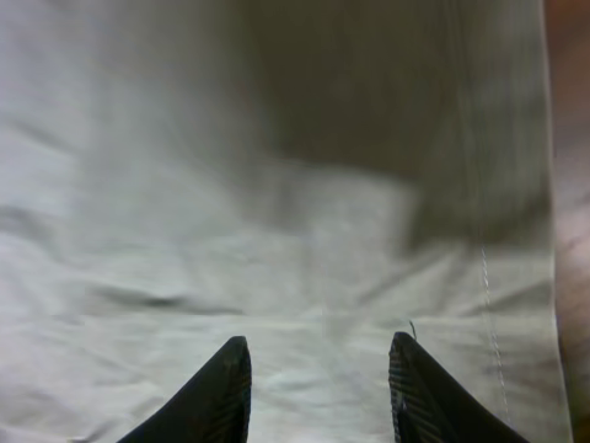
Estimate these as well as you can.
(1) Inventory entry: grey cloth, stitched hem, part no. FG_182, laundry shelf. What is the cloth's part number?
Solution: FG_182
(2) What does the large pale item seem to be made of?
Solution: It seems to be made of woven fabric.
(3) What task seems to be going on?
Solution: Possibly handling or folding cloth
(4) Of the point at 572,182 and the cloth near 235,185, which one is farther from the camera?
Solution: cloth near 235,185
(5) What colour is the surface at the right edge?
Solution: Reddish brown
